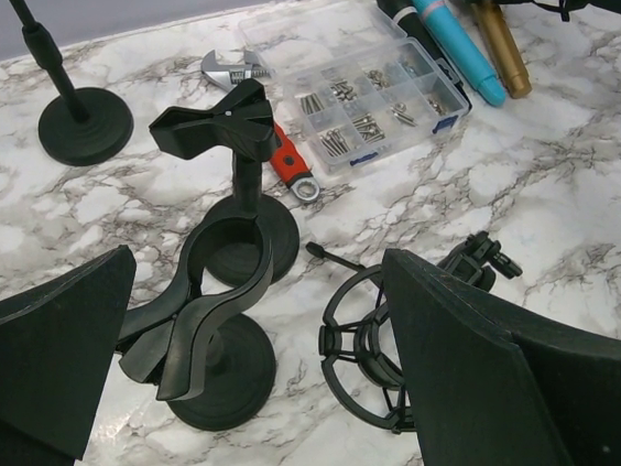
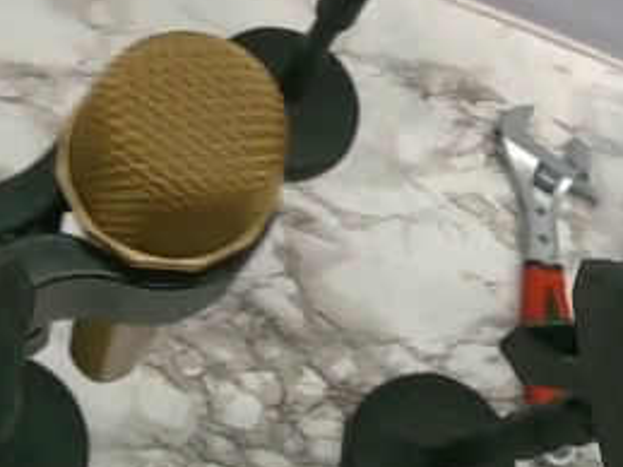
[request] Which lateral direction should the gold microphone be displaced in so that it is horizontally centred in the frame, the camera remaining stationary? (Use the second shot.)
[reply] right
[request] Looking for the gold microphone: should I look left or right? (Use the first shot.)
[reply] right
